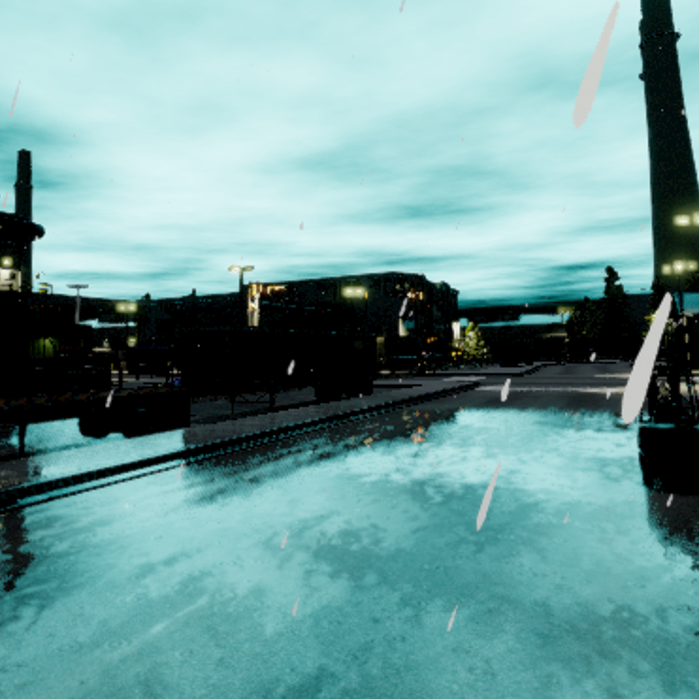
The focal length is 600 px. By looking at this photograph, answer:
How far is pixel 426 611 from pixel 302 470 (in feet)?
25.3

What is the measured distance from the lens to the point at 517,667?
571 centimetres

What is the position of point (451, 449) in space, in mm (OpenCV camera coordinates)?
(2541, 2648, 17385)

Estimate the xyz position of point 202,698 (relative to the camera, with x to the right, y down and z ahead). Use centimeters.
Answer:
(-120, 271, 494)

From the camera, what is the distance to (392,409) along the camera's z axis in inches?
1118

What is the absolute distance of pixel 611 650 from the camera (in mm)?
6117

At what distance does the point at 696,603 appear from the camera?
728 centimetres

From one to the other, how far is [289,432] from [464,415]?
891 cm

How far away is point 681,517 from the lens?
1077cm

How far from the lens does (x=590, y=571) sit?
813cm

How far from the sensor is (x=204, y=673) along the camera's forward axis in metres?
5.30

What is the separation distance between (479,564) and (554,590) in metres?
1.01

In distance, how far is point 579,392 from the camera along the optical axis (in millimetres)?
39128

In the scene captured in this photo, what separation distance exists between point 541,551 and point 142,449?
10.2 metres

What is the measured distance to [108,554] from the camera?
812cm

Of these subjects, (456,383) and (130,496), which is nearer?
(130,496)

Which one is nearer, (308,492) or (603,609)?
(603,609)

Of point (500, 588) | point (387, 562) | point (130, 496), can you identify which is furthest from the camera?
point (130, 496)

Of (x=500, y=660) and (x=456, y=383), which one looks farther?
(x=456, y=383)

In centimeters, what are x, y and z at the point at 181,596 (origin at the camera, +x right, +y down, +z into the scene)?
(-193, 274, 686)

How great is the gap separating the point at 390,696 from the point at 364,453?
37.7ft

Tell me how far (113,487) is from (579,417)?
18898mm

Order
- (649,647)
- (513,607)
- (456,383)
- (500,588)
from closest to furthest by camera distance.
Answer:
(649,647) → (513,607) → (500,588) → (456,383)
